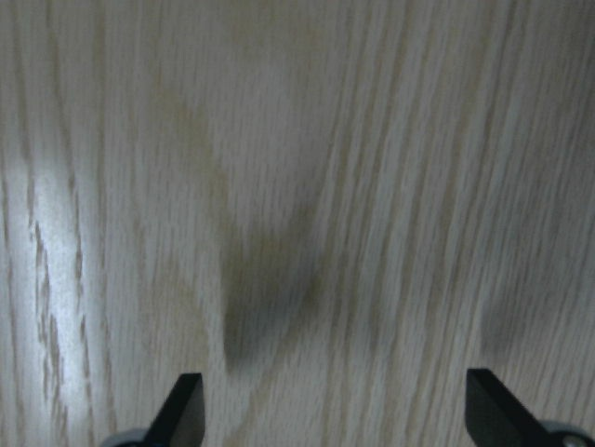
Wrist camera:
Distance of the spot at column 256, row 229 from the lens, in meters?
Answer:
About 0.163 m from the camera.
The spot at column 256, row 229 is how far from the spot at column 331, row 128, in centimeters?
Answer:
I get 4.6 cm.
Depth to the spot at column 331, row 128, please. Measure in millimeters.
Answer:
I'd estimate 156 mm.
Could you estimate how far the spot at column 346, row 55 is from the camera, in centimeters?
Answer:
Close to 15.2 cm.
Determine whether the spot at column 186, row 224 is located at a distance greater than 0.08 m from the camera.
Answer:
Yes.
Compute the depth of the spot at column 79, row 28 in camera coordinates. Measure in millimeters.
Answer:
That's 147 mm.
